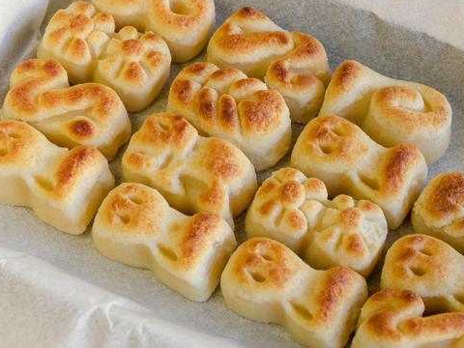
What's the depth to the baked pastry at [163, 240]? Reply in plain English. It's about 43 cm away.
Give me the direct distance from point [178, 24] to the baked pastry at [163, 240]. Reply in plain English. It's about 8 cm.
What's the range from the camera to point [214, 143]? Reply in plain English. Approximately 45 cm.
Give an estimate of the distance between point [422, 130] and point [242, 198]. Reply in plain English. About 6 cm apart.
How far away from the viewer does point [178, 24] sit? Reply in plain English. Approximately 48 cm.
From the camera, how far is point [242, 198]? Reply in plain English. It's 45 cm away.
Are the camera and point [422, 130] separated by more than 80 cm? no
